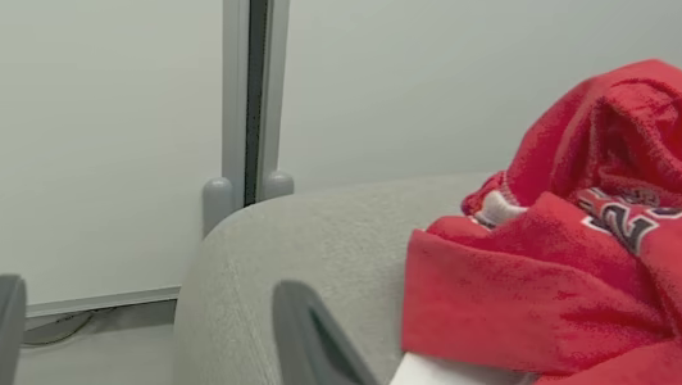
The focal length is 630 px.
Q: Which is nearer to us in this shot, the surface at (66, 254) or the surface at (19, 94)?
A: surface at (19, 94)
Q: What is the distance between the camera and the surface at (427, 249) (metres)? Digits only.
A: 0.350
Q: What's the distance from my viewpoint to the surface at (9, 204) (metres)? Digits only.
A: 0.703
